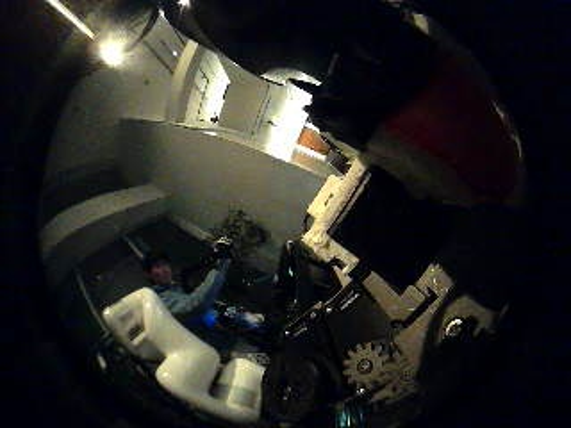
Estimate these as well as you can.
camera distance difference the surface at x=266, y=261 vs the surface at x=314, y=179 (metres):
0.66
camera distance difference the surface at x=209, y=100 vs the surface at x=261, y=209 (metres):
1.40
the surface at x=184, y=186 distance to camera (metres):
2.14
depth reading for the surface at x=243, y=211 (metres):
2.05
